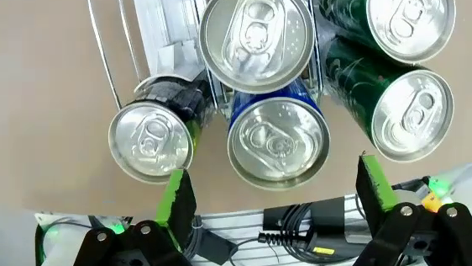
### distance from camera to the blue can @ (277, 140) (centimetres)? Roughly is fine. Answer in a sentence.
Relative to the camera, the blue can @ (277, 140) sits at a depth of 15 cm.

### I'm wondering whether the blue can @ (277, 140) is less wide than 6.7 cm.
yes

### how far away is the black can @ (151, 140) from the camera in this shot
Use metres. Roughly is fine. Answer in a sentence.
The black can @ (151, 140) is at a depth of 0.16 m.

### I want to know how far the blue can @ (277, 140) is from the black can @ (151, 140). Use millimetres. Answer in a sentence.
Measured in 3D, the distance from the blue can @ (277, 140) to the black can @ (151, 140) is 71 mm.

